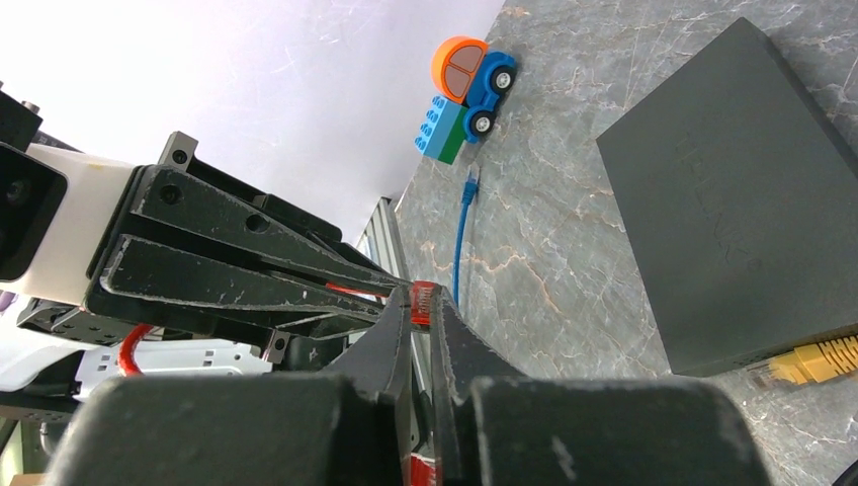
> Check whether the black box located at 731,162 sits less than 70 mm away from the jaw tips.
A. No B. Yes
A
